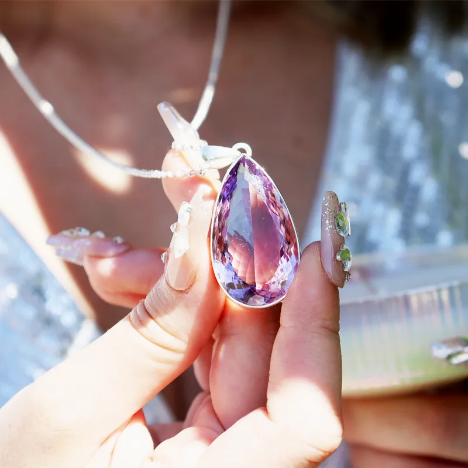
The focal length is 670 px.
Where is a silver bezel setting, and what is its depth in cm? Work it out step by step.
Pixel: (212, 233)
Edge pixels: (244, 153), (248, 308)
Apparent size = √((248 - 244)² + (308 - 153)²) = 155 px
Actual size ≈ 3.8 cm
Distance = focal length · actual size / apparent size = 670 · 3.8 / 155 = 16.4 cm
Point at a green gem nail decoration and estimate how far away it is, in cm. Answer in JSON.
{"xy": [344, 257], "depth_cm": 15.1}
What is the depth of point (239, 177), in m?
0.16
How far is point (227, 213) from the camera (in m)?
0.16
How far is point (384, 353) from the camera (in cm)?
17.7
